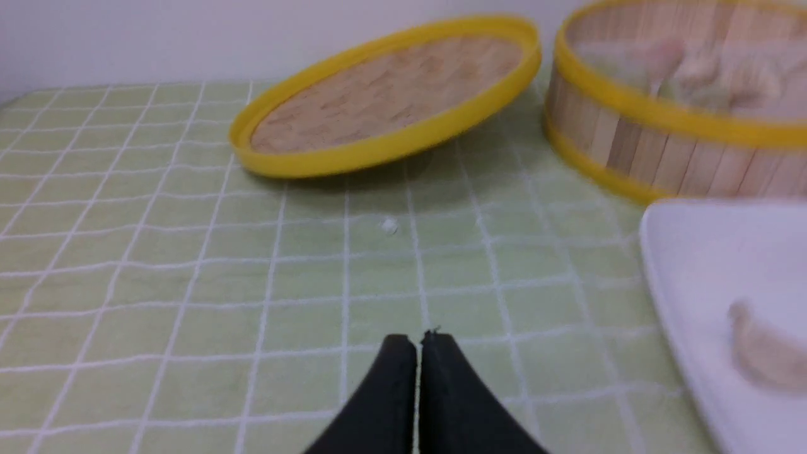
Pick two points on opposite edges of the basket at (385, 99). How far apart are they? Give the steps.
True size: about 24.4 cm
Edges: (235, 154), (539, 44)
Size in the image = sqrt((539 - 235)^2 + (154 - 44)^2) = 323 px
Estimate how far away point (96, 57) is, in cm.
56.9
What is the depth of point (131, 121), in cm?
52.3
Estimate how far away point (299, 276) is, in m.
0.364
